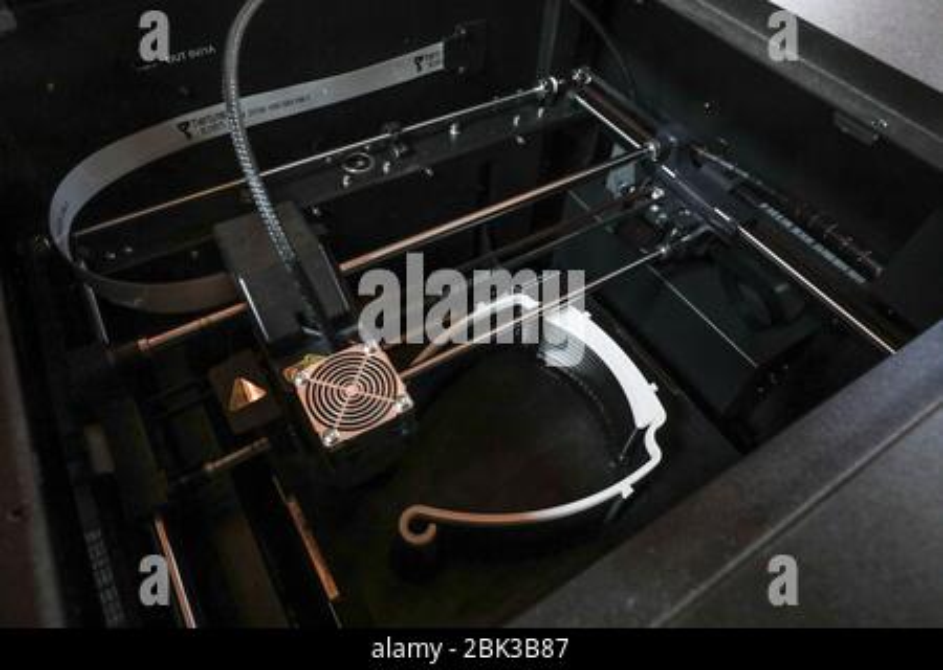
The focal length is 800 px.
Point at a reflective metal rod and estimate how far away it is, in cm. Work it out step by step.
Location: (313, 160)
Edge pixels: (74, 235), (543, 88)
Apparent size = √((543 - 74)² + (235 - 88)²) = 491 px
Real size ≈ 28.4 cm
Distance = focal length × real size / apparent size = 800 × 28.4 / 491 = 46.3 cm
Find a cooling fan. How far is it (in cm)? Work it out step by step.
Location: (351, 394)
Edge pixels: (300, 400), (405, 386)
Apparent size = √((405 - 300)² + (400 - 386)²) = 106 px
Real size ≈ 4.6 cm
Distance = focal length × real size / apparent size = 800 × 4.6 / 106 = 34.7 cm
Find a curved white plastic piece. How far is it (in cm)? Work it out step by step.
Location: (631, 388)
Edge pixels: (426, 545), (623, 352)
Apparent size = √((623 - 426)² + (545 - 352)²) = 276 px
Real size ≈ 15.6 cm
Distance = focal length × real size / apparent size = 800 × 15.6 / 276 = 45.2 cm
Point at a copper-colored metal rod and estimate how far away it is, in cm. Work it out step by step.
Location: (311, 545)
Edge pixels: (277, 482), (336, 601)
Apparent size = √((336 - 277)² + (601 - 482)²) = 133 px
Real size ≈ 6.7 cm
Distance = focal length × real size / apparent size = 800 × 6.7 / 133 = 40.3 cm
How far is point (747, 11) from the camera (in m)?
0.399
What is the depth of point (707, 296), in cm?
50.5
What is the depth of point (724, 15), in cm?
40.5
